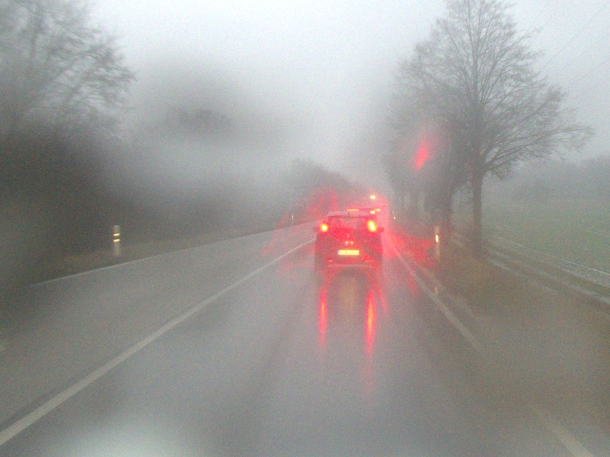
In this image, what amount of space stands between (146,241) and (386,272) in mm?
8519

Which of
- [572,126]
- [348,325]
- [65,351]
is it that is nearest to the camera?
[65,351]

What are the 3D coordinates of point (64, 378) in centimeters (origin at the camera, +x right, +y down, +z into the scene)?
(-206, 123, 726)

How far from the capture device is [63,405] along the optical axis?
6.44 m

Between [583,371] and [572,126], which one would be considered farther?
[572,126]

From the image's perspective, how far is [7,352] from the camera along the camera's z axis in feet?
28.6

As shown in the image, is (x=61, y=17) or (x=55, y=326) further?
(x=61, y=17)

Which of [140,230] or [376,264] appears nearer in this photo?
[376,264]

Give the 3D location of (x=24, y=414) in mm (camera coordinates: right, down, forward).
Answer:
(-1961, 1244, 5956)

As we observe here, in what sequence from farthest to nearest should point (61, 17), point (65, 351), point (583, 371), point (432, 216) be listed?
1. point (61, 17)
2. point (432, 216)
3. point (65, 351)
4. point (583, 371)

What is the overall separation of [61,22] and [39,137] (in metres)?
8.73

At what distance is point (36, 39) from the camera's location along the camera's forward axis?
120ft

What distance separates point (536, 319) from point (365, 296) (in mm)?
7693

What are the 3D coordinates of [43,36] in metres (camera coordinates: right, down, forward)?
(-11.42, -8.01, 36.74)

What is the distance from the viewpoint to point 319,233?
19.1 meters

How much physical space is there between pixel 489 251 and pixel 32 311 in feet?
106

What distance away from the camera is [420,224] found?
77.7 ft

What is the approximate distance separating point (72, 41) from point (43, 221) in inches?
400

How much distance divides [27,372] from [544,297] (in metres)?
9.05

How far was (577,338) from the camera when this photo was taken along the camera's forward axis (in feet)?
31.3

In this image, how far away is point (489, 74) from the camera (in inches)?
1617

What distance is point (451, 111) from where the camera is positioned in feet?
135

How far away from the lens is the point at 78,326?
10545 millimetres
